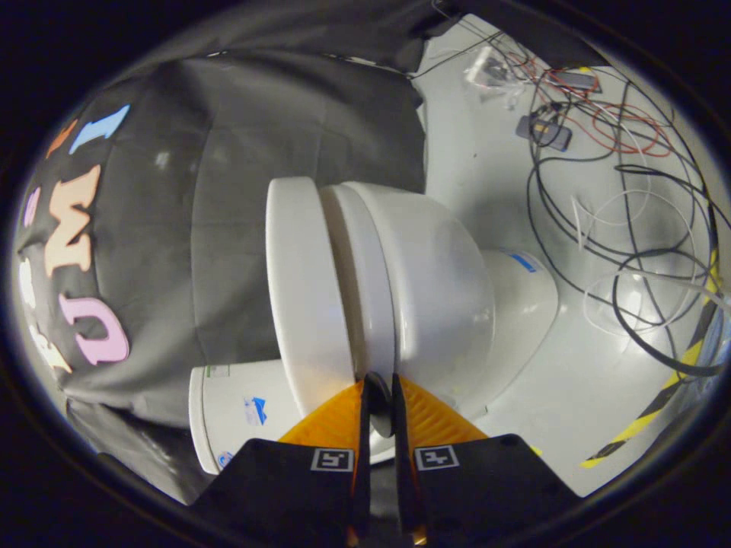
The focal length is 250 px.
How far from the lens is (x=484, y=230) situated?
528mm

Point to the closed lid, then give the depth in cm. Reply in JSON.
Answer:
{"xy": [305, 289], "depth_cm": 13.3}

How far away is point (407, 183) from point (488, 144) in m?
0.295

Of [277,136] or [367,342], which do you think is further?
[277,136]

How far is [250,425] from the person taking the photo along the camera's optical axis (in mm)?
359

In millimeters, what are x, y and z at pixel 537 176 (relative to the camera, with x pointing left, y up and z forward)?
(-326, 223, 361)

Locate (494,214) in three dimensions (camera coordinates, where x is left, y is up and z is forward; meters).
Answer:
(-0.285, 0.157, 0.490)

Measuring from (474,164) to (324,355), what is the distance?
59.9 cm

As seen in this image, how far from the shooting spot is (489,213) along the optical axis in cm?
50.1

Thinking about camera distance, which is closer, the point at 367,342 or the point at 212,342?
the point at 367,342

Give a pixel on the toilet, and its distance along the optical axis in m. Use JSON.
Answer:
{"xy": [424, 304], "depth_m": 0.150}

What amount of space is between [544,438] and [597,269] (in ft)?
1.442

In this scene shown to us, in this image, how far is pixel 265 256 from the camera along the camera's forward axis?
2.156 feet

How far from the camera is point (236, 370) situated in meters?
0.481

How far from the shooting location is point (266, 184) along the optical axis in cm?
61.3

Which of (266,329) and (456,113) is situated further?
(266,329)

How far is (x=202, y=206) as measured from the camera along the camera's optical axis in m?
0.564

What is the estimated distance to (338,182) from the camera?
2.176 ft

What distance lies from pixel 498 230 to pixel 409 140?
0.442m
